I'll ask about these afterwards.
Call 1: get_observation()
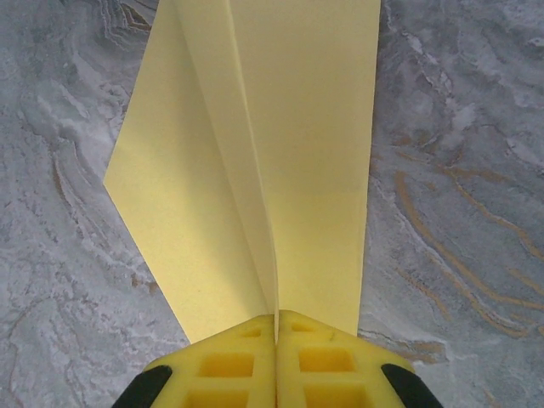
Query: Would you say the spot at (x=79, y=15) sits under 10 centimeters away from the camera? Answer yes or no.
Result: No
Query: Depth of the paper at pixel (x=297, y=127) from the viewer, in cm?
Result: 11.1 centimeters
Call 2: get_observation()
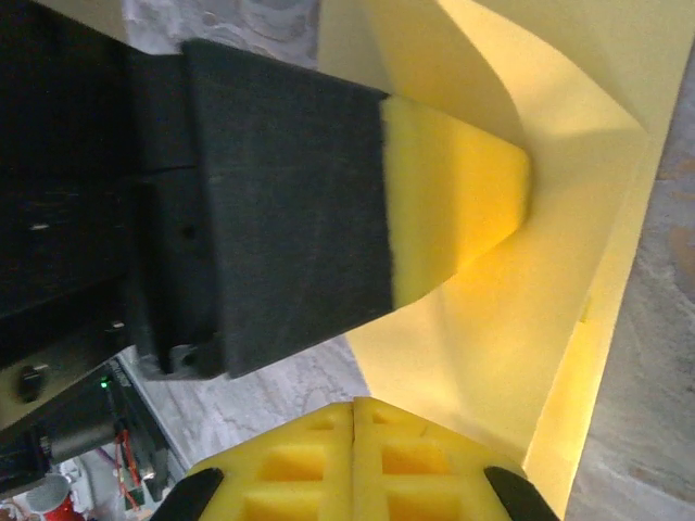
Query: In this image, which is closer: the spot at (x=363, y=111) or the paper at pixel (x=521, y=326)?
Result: The spot at (x=363, y=111)
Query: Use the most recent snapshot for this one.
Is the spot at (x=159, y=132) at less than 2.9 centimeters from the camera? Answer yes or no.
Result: No
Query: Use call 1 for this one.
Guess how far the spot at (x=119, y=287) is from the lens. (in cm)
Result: 11.4 centimeters
